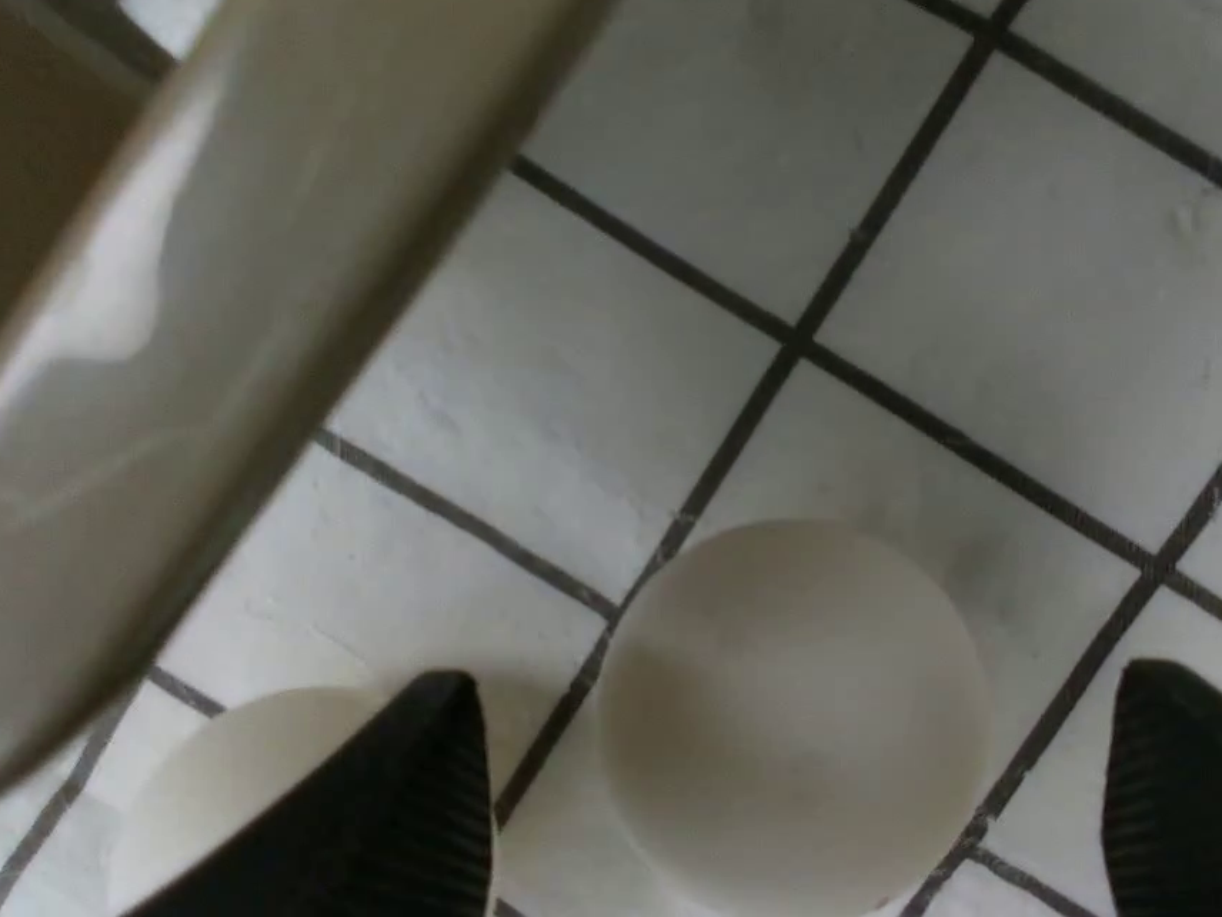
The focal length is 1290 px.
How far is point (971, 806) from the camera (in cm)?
15.0
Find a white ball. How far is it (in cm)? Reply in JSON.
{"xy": [794, 714], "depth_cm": 15.1}
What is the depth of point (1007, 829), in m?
0.149
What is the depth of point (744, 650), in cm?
15.1
